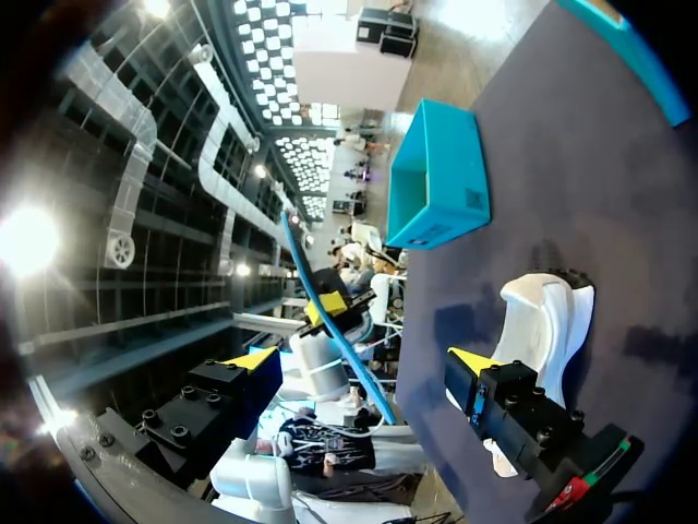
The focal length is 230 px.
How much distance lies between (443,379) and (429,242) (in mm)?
386

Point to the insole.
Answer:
(327, 318)

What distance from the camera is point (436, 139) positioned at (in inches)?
16.02

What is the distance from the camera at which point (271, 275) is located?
7.68 meters

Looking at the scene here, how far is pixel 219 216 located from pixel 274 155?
9.835 feet

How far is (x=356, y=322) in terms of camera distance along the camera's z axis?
35.7cm

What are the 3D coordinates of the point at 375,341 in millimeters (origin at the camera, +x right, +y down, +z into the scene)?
(141, 913, 2789)

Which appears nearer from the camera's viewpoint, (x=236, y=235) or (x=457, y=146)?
(x=457, y=146)

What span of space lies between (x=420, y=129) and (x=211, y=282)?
707.1cm

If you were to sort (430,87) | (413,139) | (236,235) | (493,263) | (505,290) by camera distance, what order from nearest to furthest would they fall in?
1. (505,290)
2. (493,263)
3. (413,139)
4. (430,87)
5. (236,235)

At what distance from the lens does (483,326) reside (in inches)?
16.00

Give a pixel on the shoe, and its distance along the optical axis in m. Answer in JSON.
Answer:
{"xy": [543, 326], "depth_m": 0.172}

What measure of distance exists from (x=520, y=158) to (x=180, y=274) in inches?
257.88

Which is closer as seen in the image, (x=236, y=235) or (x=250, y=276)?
(x=236, y=235)

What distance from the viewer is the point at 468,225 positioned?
17.87 inches

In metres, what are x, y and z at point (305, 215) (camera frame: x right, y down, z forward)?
(-2.070, -1.868, 7.797)

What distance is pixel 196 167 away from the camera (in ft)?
13.68

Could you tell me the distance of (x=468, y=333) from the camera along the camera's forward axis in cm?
46.0

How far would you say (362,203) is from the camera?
7353mm
